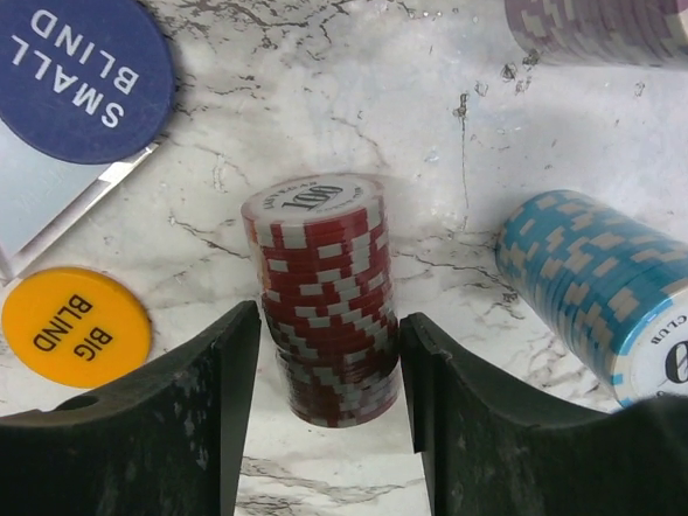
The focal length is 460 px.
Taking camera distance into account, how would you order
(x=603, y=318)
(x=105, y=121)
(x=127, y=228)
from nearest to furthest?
(x=603, y=318) < (x=105, y=121) < (x=127, y=228)

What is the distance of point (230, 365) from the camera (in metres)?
0.12

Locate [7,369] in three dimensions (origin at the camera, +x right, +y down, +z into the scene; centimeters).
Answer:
(-12.5, 4.1, 16.8)

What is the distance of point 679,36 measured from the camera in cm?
7.3

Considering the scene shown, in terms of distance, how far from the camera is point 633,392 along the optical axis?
0.10 metres

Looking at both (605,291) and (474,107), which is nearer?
(605,291)

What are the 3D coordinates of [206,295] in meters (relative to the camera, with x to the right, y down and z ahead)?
(-0.048, 0.013, 0.161)

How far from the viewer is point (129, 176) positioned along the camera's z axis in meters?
0.14

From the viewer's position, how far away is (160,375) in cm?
9.2

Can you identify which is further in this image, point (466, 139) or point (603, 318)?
point (466, 139)

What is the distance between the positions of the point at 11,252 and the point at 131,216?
0.134ft

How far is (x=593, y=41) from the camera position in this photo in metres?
0.10

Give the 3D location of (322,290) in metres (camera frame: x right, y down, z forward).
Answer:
(-0.006, 0.008, 0.121)

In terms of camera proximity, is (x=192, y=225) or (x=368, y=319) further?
(x=192, y=225)

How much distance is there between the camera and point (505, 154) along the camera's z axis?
0.479 ft

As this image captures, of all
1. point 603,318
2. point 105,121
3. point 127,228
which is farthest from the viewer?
point 127,228

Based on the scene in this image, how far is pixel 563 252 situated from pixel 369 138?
65 mm

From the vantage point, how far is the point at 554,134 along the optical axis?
144 millimetres

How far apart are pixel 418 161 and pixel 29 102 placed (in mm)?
110

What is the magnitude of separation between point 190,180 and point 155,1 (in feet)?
0.16

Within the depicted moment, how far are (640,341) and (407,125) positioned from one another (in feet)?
0.28

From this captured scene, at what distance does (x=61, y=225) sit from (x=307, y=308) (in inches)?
3.39

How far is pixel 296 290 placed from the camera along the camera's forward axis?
122mm
